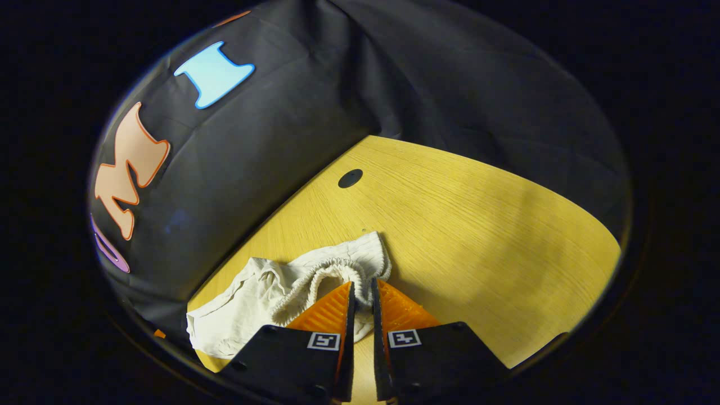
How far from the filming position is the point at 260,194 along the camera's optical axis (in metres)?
0.40

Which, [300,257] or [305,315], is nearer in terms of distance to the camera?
[305,315]

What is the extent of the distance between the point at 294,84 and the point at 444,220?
1.458 ft

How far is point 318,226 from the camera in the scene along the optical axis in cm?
30.8

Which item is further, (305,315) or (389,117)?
(389,117)

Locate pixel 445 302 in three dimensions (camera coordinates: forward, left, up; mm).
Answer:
(132, -78, -101)

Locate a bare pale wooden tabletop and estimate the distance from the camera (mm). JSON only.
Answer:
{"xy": [477, 225], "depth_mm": 168}

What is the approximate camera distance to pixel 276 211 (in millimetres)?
443

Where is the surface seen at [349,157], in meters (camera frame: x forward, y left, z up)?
(0.438, 0.030, 0.143)

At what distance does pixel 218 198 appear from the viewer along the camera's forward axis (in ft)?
1.13

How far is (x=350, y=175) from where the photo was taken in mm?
371

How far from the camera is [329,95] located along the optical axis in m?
0.37

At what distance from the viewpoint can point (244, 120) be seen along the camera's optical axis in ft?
0.98

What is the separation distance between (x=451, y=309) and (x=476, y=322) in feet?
0.10

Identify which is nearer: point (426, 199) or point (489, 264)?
point (489, 264)

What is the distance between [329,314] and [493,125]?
1.753ft

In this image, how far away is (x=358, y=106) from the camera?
42.0 centimetres

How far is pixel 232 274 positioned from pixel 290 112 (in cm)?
48.8
